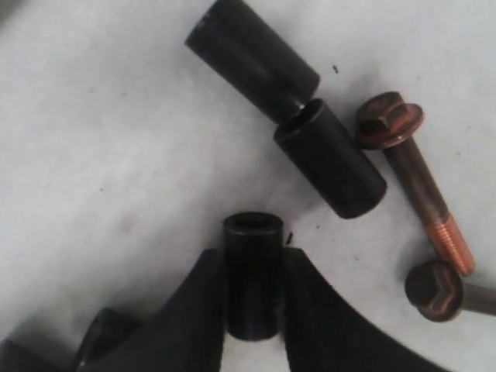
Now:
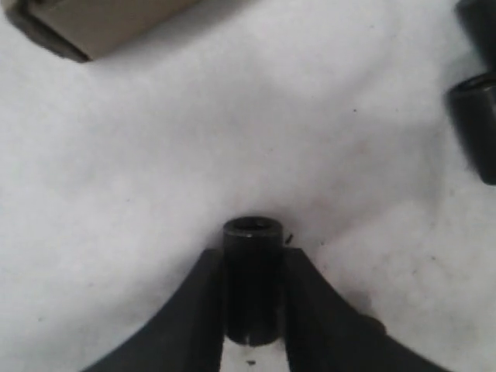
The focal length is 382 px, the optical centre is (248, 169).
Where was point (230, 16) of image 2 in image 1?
out of view
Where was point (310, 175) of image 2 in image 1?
[57, 270]
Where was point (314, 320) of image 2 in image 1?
on the gripper
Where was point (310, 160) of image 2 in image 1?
[51, 254]
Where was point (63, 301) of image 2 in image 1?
out of view
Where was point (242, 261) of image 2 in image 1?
moved
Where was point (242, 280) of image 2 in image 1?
moved
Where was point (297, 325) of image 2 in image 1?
on the gripper
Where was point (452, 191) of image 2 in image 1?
hidden
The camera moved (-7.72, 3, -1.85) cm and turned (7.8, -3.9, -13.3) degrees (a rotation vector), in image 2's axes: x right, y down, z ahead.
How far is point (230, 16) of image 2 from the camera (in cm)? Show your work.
In image 1: out of view, so can't triangulate
Depth by eye ≈ 12.1 cm
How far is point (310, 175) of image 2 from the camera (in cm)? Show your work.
In image 1: (57, 270)
Lens distortion: small
With the camera's turn undone = (57, 270) rotated by (-7.8, 3.9, 13.3) degrees = (58, 278)
Disparity in x = 58 - 310 = -252 px
Pixels from centre = 58 - 248 = -190 px
Depth = (focal length × move right - pixels from centre × move ahead) / disparity = (382 × (-7.72) - (-190) × (-1.85)) / (-252) = (-2949.04 - 351.5) / (-252) = -3300.54 / (-252) = 13.1 cm
